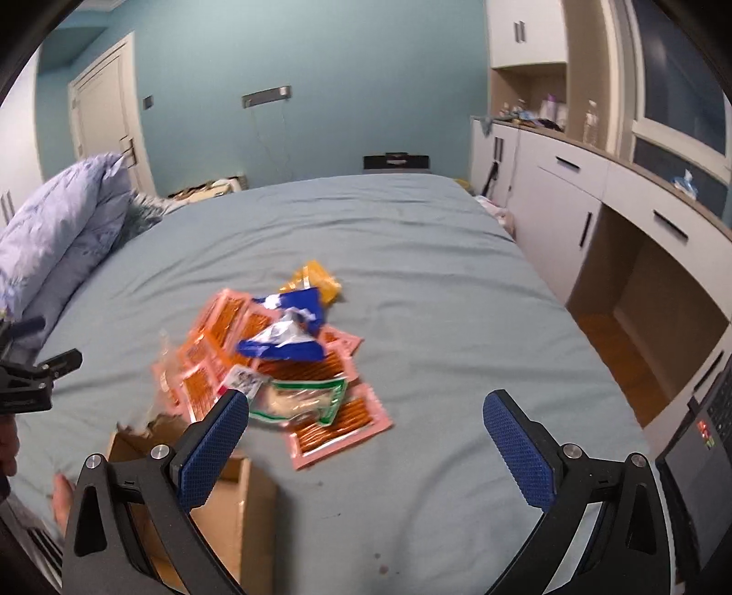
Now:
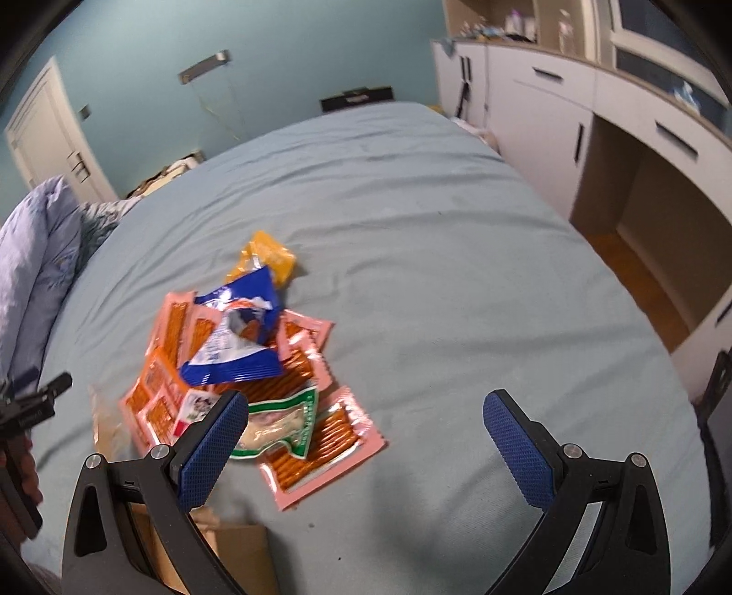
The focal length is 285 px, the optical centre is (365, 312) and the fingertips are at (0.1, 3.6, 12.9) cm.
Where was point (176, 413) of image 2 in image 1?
[216, 381]
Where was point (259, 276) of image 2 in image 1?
[308, 294]
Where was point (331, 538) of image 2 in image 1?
[334, 495]
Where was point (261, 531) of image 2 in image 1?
[273, 486]
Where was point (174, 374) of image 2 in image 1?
[220, 352]
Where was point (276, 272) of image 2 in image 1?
[322, 294]
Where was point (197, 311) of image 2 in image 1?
[254, 307]
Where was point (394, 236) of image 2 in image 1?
[416, 286]
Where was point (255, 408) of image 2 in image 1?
[294, 385]
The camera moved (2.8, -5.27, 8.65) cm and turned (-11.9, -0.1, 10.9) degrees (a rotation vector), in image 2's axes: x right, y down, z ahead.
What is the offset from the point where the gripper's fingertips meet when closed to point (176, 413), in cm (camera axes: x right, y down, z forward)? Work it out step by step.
In image 1: (216, 381)
Lens distortion: too large to triangulate
Estimated depth ~ 24.4 cm
Right of the camera ~ -20.5 cm
Down from the camera ~ 10.9 cm
Offset = (right, down, depth) - fingertips = (-20.5, 10.9, 24.4) - (0.1, 3.6, 12.9) = (-20.6, 7.3, 11.5) cm
Between the fingers? no
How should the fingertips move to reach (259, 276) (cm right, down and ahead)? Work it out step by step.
In image 1: (308, 294)
Lens distortion: too large to triangulate
Estimated depth ~ 30.6 cm
Right of the camera ~ -12.0 cm
Down from the camera ~ -4.1 cm
Offset = (right, down, depth) - fingertips = (-12.0, -4.1, 30.6) - (0.1, 3.6, 12.9) = (-12.1, -7.7, 17.7) cm
Between the fingers? no
